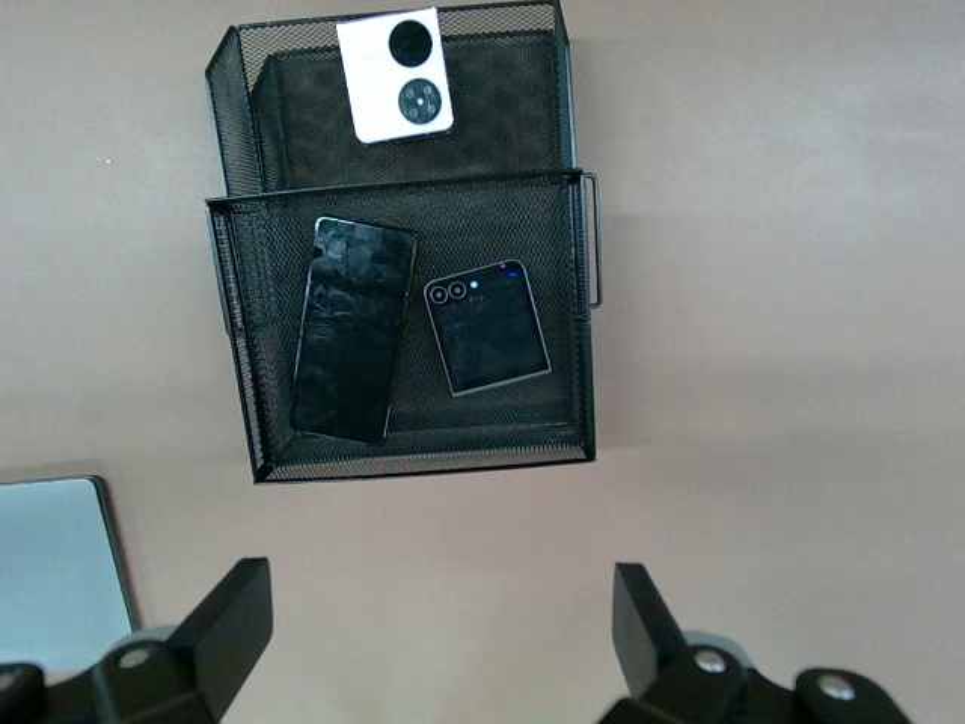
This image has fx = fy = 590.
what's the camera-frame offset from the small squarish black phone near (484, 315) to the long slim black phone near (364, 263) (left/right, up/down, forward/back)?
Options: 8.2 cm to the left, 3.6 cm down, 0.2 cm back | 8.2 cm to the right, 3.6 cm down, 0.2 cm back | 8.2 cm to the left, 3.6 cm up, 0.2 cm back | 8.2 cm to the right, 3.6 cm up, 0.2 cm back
8.2 cm to the left, 3.6 cm up, 0.2 cm back
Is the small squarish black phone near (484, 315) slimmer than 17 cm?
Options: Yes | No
Yes
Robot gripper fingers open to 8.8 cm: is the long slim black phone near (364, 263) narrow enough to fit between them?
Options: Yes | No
Yes
